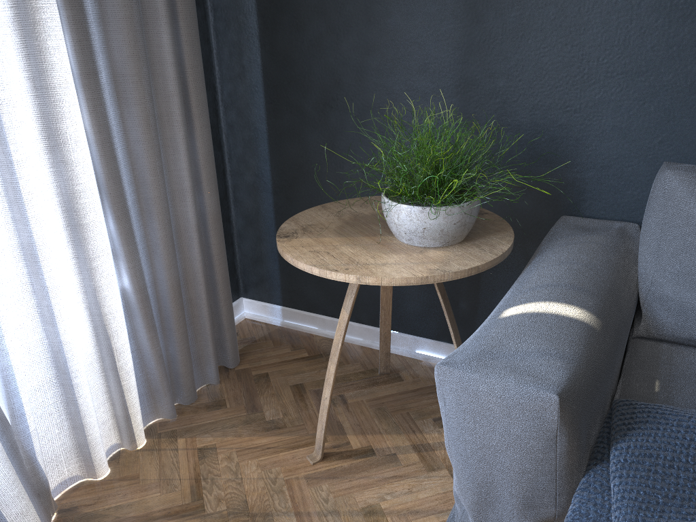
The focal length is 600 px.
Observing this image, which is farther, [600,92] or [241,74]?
[241,74]

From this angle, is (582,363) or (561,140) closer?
(582,363)

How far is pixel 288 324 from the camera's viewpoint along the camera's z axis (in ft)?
7.61

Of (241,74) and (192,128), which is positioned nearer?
(192,128)

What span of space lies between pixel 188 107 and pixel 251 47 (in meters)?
0.39

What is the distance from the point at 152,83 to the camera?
158 cm

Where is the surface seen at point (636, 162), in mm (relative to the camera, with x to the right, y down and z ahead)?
(745, -278, 1556)

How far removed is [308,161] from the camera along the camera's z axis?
79.5 inches

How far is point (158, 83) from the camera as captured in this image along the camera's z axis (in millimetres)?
1591

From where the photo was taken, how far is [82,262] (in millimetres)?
1470

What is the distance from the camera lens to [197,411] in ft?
6.10

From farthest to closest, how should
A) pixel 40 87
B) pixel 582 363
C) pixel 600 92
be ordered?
pixel 600 92
pixel 40 87
pixel 582 363

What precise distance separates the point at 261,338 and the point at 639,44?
1532mm

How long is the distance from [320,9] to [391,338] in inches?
43.2

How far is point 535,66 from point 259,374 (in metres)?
1.27

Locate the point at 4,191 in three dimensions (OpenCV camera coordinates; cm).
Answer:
(-73, -17, 128)

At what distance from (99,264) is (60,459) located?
514mm

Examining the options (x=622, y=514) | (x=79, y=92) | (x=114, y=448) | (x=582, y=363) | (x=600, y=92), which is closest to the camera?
(x=622, y=514)

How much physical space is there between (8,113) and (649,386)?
4.60ft

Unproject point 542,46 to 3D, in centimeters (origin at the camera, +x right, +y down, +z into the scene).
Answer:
(50, -58, 156)

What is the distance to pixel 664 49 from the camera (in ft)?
4.71

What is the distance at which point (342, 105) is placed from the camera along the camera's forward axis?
1.89 m

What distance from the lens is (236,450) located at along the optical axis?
169 centimetres
